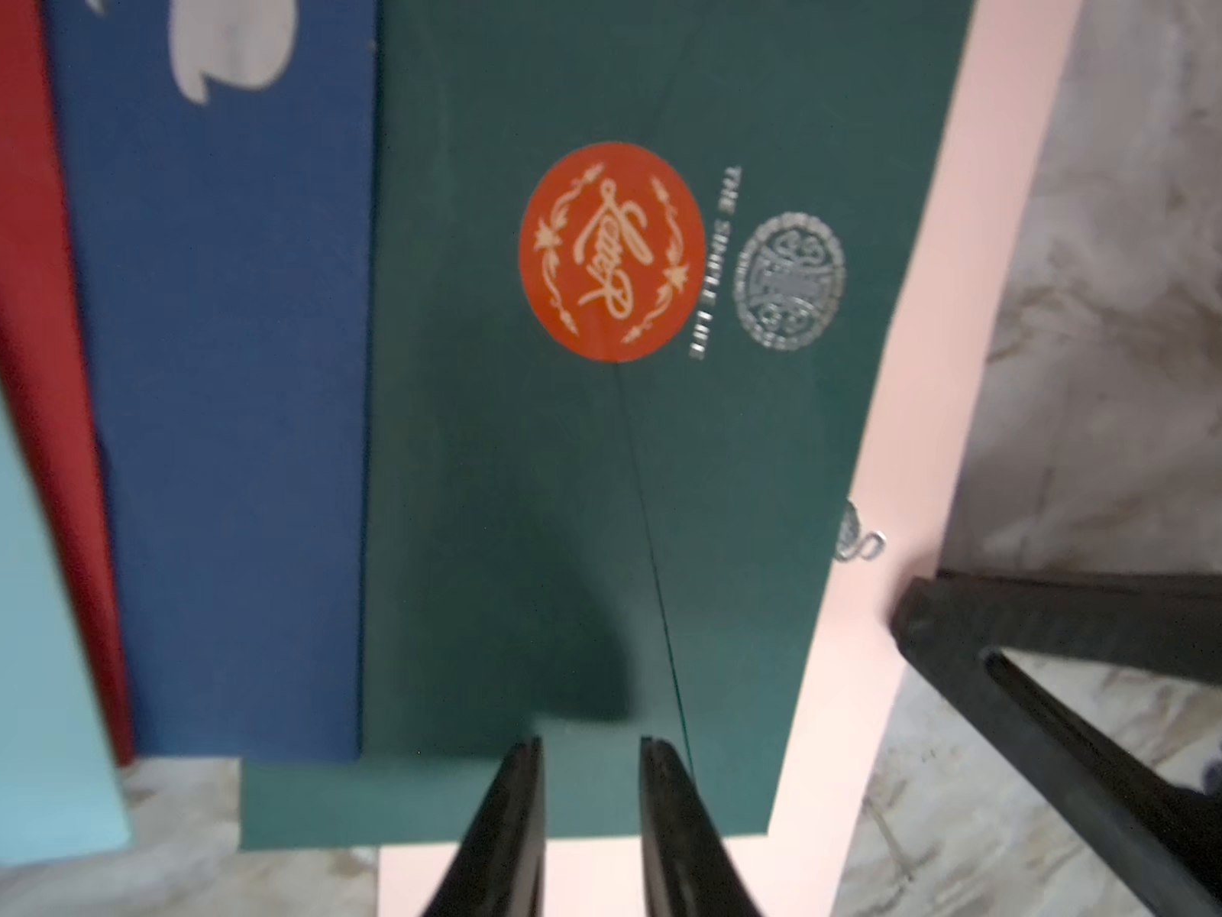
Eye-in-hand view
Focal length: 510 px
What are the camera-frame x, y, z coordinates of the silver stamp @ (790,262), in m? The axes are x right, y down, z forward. (0.035, -0.035, 0.092)
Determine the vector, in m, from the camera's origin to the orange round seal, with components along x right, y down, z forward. (0.003, -0.035, 0.085)
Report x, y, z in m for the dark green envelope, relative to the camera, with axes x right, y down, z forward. (0.000, 0.006, 0.095)
